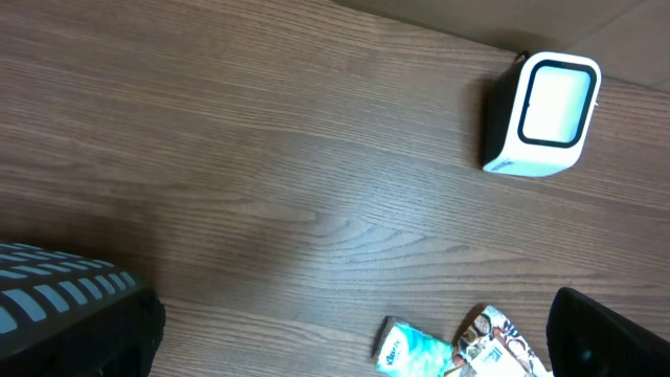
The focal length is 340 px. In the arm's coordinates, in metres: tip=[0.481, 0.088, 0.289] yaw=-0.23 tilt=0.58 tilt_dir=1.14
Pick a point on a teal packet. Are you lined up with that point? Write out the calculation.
Teal packet: pixel (412, 355)
Going straight down, the gripper lands at: (301, 246)
Gap right in the image ≈ 0.119 m
Gap up in the image ≈ -0.113 m
Image right, in the arm's axes = (cos(yaw), sin(yaw)) = (cos(-0.23), sin(-0.23)) = (0.974, -0.228)
Image up, in the arm's axes = (-sin(yaw), cos(yaw)) = (0.228, 0.974)
Move = gap right × image right + gap up × image up = 0.119 × (0.974, -0.228) + (-0.113) × (0.228, 0.974) = (0.090, -0.137) m
New position = tip + move = (0.481, 0.088) + (0.090, -0.137) = (0.571, -0.049) m
Length of the move = √(0.090² + (-0.137)²) = 0.164 m
Lined up (within 0.02 m)? 0.164 ≥ 0.02, so no
